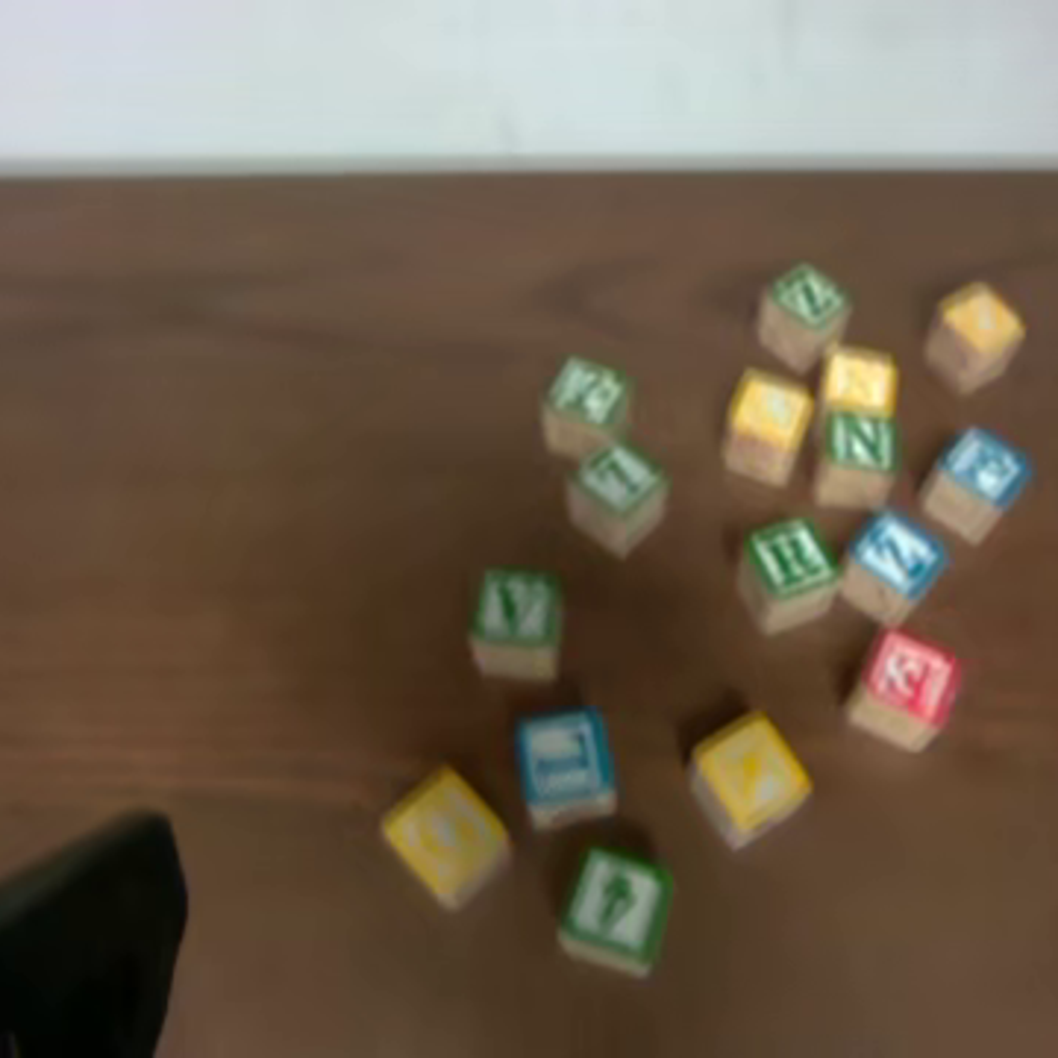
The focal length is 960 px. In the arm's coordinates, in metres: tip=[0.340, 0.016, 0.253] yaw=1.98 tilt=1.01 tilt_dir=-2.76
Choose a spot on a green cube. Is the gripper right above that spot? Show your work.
Green cube: at (612, 903)
Where the gripper would land: (586, 1040)
Offset right in the image ≈ 0.007 m
Offset up in the image ≈ 0.038 m
Image right, in the arm's axes = (cos(yaw), sin(yaw)) = (cos(1.98), sin(1.98)) = (-0.398, 0.917)
Image up, in the arm's axes = (-sin(yaw), cos(yaw)) = (-0.917, -0.398)
Move = offset right × image right + offset up × image up = 0.007 × (-0.398, 0.917) + 0.038 × (-0.917, -0.398) = (-0.038, -0.009) m
Goal = tip + move = (0.340, 0.016) + (-0.038, -0.009) = (0.302, 0.007) m
Length of the move = √((-0.038)² + (-0.009)²) = 0.039 m
Lined up (within 0.02 m)? 0.039 ≥ 0.02, so no
